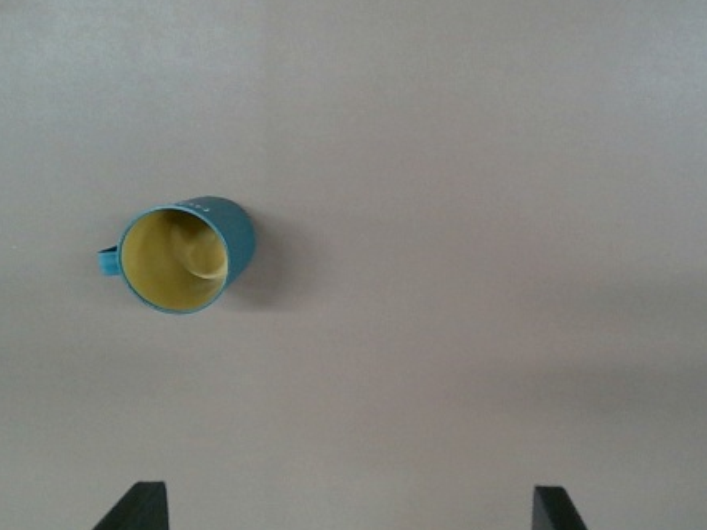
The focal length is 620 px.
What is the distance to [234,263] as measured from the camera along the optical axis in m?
0.50

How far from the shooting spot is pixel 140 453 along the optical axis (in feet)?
1.99

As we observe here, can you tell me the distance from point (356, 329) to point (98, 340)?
0.24 meters

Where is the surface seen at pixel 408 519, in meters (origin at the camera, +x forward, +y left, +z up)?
(0.598, -0.053, -0.249)

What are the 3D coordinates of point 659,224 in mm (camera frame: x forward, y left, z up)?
(523, -267, 35)

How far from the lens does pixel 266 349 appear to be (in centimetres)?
57.5

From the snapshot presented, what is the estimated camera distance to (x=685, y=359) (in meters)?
0.54

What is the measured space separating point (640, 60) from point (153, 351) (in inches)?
19.59

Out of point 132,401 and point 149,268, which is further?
point 132,401

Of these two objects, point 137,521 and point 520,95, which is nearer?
point 137,521

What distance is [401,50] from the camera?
0.51m

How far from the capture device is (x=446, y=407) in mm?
572

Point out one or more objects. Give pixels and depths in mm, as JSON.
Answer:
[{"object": "cup", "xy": [183, 256], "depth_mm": 558}]

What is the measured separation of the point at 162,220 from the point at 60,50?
168 mm

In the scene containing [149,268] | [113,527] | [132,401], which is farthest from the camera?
[132,401]

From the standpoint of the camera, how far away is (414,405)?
0.57 metres

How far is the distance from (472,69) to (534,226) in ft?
0.47

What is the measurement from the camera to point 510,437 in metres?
0.57
